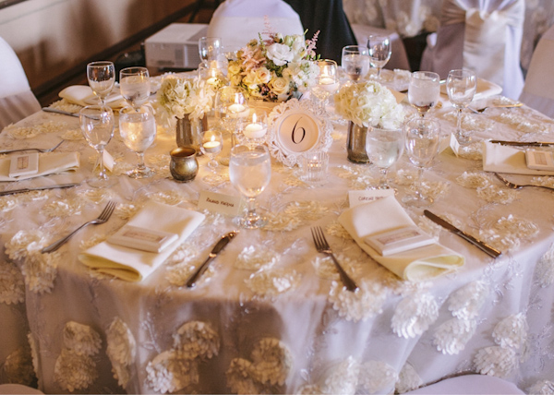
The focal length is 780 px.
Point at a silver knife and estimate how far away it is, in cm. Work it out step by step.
Location: (463, 234)
Opposite edges: (423, 210), (499, 255)
Apparent size = √((499 − 423)² + (255 − 210)²) = 88 px
Physical size ≈ 16.1 cm
Distance = focal length × physical size ÷ apparent size = 780 × 16.1 ÷ 88 = 142.7 cm
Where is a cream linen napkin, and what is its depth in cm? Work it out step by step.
Location: (143, 258)
Opposite edges: (98, 270), (196, 211)
Apparent size = √((196 − 98)² + (270 − 211)²) = 114 px
Physical size ≈ 20.4 cm
Distance = focal length × physical size ÷ apparent size = 780 × 20.4 ÷ 114 = 139.6 cm
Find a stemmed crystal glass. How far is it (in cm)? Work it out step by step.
Location: (421, 153)
Opposite edges: (416, 206), (424, 118)
Apparent size = √((424 − 416)² + (206 − 118)²) = 88 px
Physical size ≈ 17.9 cm
Distance = focal length × physical size ÷ apparent size = 780 × 17.9 ÷ 88 = 158.7 cm
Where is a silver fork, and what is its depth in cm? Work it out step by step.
Location: (94, 221)
Opposite edges: (42, 253), (116, 205)
Apparent size = √((116 − 42)² + (253 − 205)²) = 88 px
Physical size ≈ 17.4 cm
Distance = focal length × physical size ÷ apparent size = 780 × 17.4 ÷ 88 = 154.2 cm
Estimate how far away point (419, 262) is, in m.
1.353
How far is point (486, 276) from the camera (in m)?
1.396
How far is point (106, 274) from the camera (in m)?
1.372
